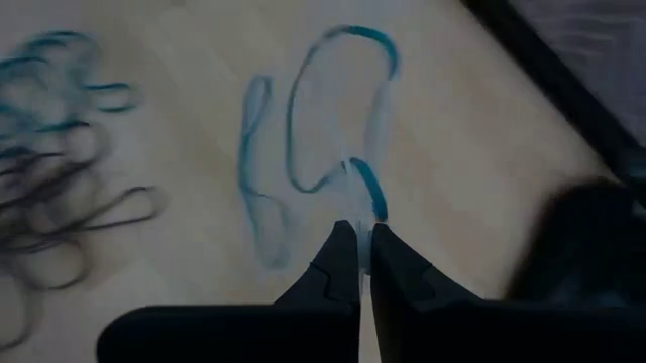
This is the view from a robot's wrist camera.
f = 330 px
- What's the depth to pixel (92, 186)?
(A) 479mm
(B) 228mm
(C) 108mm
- (B) 228mm
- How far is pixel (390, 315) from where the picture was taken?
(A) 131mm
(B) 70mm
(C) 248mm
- (B) 70mm
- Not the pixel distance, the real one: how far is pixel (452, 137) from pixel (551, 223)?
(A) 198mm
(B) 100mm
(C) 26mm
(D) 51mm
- (B) 100mm
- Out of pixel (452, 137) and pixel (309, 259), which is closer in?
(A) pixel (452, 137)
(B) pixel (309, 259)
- (B) pixel (309, 259)
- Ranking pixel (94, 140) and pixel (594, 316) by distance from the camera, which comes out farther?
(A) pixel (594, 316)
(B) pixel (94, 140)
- (B) pixel (94, 140)
